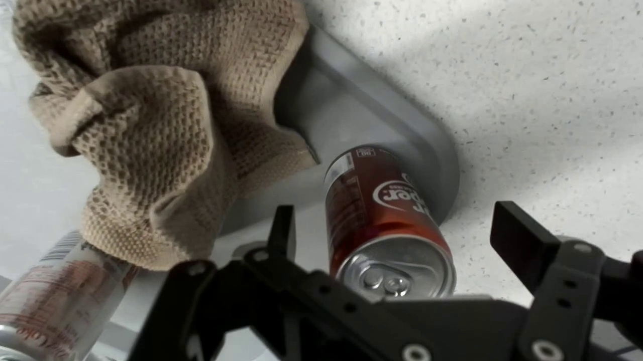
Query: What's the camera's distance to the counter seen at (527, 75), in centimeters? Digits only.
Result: 23.0
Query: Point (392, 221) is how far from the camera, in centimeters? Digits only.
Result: 16.2
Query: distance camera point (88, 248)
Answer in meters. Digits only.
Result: 0.230
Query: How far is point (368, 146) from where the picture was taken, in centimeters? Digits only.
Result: 24.0
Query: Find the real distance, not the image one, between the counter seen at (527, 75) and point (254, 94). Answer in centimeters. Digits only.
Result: 17.0
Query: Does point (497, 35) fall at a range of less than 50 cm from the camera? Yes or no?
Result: Yes
